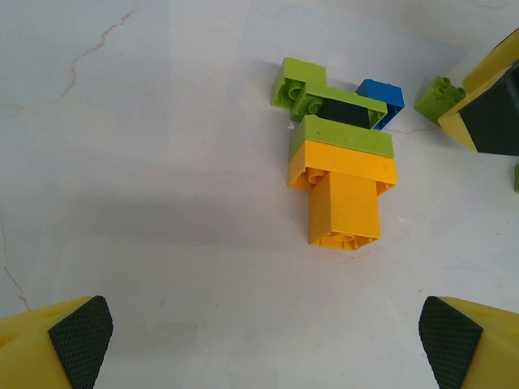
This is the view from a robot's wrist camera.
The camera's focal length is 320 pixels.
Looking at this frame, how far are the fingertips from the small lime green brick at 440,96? 25.9 centimetres
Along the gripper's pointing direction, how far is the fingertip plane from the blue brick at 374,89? 17.4 centimetres
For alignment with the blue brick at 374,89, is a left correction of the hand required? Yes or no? no
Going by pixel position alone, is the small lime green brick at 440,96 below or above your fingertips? above
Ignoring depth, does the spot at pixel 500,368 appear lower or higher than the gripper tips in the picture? lower
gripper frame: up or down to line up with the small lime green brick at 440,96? up
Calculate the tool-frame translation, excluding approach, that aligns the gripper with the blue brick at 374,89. right by 8.1 centimetres, up by 4.0 centimetres
